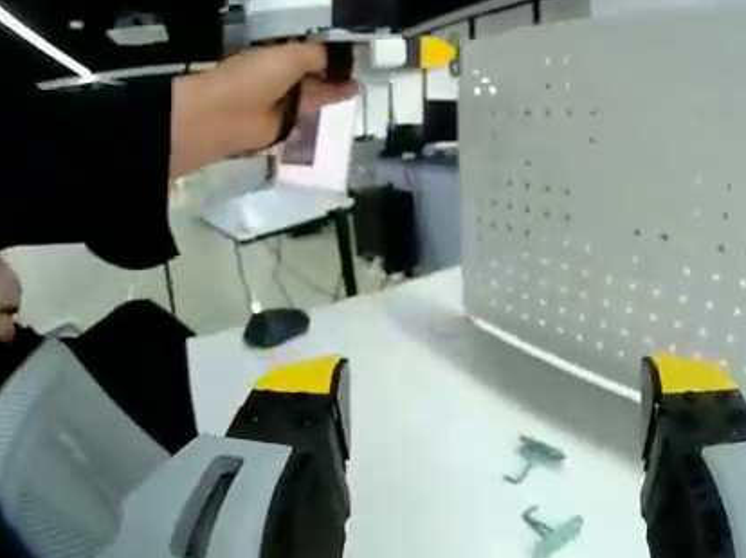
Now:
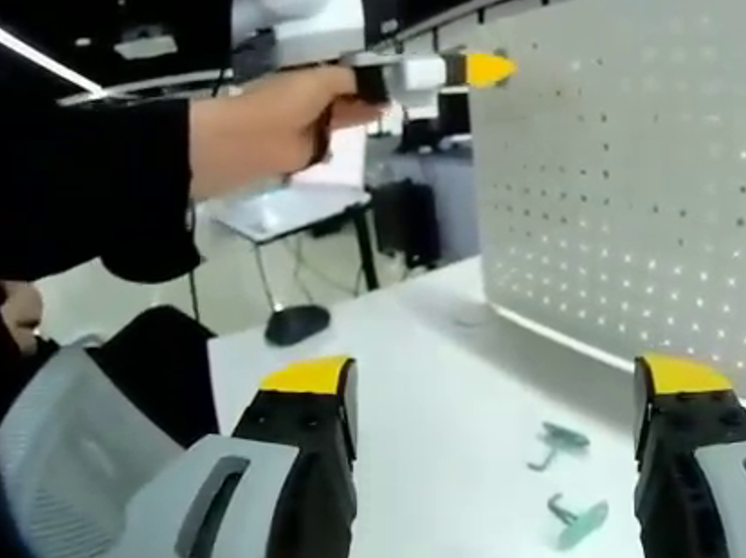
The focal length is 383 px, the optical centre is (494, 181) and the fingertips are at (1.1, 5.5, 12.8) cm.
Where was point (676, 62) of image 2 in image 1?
[662, 88]
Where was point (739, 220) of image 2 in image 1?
[720, 246]
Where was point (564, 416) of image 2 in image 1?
[539, 430]
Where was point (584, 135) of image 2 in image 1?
[570, 155]
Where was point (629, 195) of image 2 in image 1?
[612, 216]
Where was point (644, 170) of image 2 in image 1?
[627, 192]
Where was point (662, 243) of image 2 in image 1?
[642, 265]
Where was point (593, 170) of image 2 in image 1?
[578, 190]
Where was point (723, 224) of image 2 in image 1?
[704, 249]
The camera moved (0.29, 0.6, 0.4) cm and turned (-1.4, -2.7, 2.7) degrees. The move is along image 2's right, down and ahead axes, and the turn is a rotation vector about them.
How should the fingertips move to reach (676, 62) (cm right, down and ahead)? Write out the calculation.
In image 1: (662, 88)
Lens distortion: too large to triangulate
Depth: about 26.8 cm
Right of the camera: about 14.5 cm
Down from the camera: about -9.5 cm
From the fingertips = (right, down, depth) - fingertips = (14.5, -9.5, 26.8) - (1.1, 5.5, 12.8) = (13.4, -15.0, 14.0) cm
Between the fingers? no
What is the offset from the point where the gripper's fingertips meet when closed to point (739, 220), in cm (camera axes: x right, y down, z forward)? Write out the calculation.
In image 1: (720, 246)
Lens distortion: too large to triangulate
Depth: about 25.0 cm
Right of the camera: about 18.9 cm
Down from the camera: about 3.0 cm
From the fingertips = (right, down, depth) - fingertips = (18.9, 3.0, 25.0) - (1.1, 5.5, 12.8) = (17.8, -2.5, 12.2) cm
Between the fingers? no
